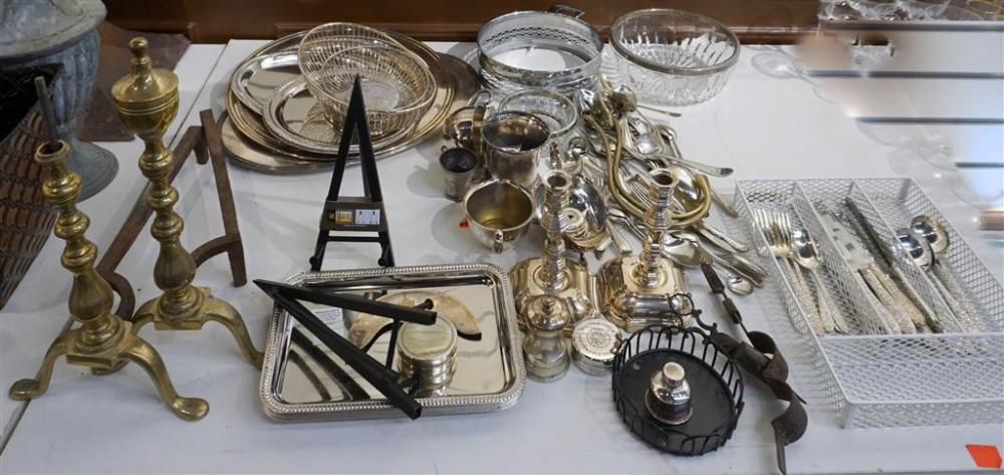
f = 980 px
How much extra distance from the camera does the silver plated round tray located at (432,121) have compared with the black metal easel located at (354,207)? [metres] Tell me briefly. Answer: 0.36 metres more distance.
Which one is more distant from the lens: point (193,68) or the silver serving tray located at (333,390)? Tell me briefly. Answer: Point (193,68), I'd say.
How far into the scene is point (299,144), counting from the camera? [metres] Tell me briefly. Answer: Estimated at 1.58 metres.
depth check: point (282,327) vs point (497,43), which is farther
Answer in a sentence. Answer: Point (497,43) is further.
